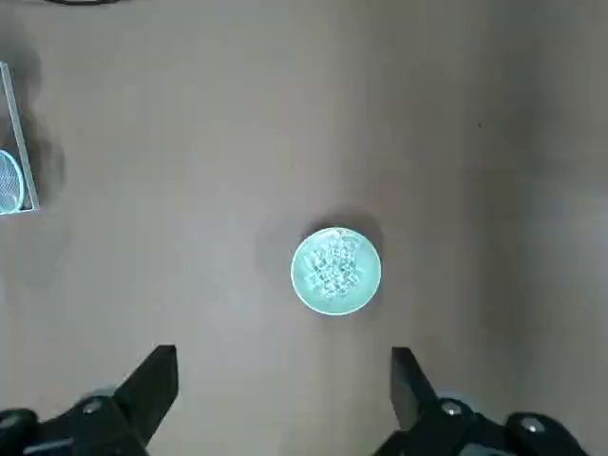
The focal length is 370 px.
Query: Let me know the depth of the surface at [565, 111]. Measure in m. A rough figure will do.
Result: 0.57 meters
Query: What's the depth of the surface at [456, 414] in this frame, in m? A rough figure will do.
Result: 0.09 meters
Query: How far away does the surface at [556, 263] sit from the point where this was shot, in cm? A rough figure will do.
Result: 60 centimeters
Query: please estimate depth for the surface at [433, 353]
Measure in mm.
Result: 614 millimeters
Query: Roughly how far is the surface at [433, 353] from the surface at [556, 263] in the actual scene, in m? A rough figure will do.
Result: 0.25 meters
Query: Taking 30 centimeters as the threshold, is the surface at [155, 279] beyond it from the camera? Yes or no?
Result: Yes
